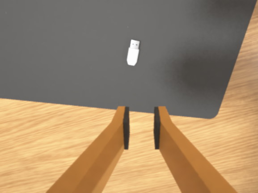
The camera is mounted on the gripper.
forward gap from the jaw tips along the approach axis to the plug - 173 mm
